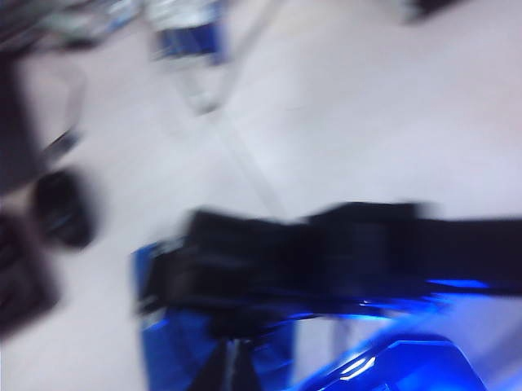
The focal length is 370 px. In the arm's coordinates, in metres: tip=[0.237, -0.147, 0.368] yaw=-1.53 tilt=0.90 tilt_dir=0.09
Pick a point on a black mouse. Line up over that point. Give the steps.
Black mouse: at (65, 208)
Spot straight below the gripper: (275, 350)
Offset right in the picture ≈ -0.248 m
Offset up in the picture ≈ 0.149 m
Picture right, in the arm's axes = (cos(yaw), sin(yaw)) = (cos(-1.53), sin(-1.53)) = (0.041, -0.999)
Picture up, in the arm's axes = (-sin(yaw), cos(yaw)) = (0.999, 0.041)
Move = offset right × picture right + offset up × picture up = -0.248 × (0.041, -0.999) + 0.149 × (0.999, 0.041) = (0.139, 0.254) m
Target = tip + move = (0.237, -0.147) + (0.139, 0.254) = (0.376, 0.107) m
Length of the move = √(0.139² + 0.254²) = 0.290 m
Lined up before moving (within 0.02 m)? 0.290 ≥ 0.02, so no
